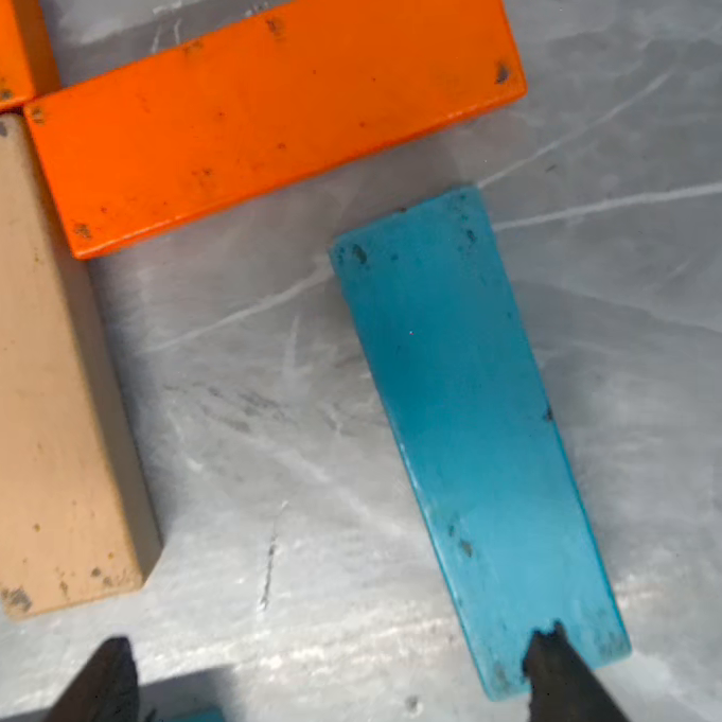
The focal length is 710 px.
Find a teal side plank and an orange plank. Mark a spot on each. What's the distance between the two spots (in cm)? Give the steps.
Teal side plank: at (418, 266), depth ≈ 13.4 cm
Orange plank: at (383, 58), depth ≈ 13.1 cm
Difference across the image ≈ 3.6 cm
Depth difference = 13.4 - 13.1 = 0.3 cm
Distance = √(difference across the image² + depth difference²) = √(3.6² + 0.3²) = 3.6 cm
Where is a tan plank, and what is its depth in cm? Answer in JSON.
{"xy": [1, 283], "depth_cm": 13.7}
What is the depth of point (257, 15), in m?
0.13
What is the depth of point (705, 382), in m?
0.15
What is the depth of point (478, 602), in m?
0.14
